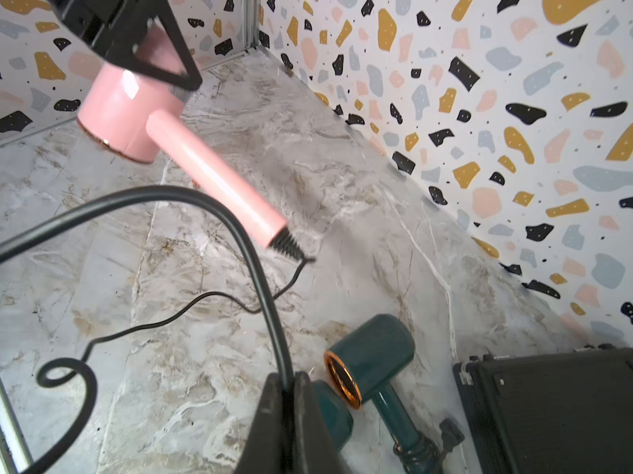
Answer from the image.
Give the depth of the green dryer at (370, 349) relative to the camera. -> 359 mm or so.
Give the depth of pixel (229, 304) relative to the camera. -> 401 mm or so.
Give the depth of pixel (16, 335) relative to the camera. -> 314 mm or so.
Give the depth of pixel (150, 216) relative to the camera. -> 428 mm or so.
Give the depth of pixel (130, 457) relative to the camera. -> 298 mm or so.
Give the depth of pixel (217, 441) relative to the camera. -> 328 mm or so.
